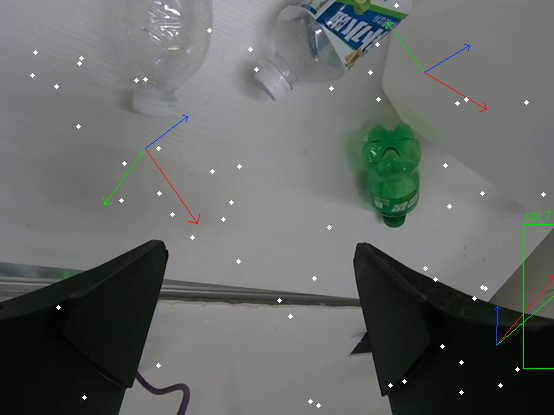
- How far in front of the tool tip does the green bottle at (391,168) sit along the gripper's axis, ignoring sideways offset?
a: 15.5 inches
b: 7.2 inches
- b
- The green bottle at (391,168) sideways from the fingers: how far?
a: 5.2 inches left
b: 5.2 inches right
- b
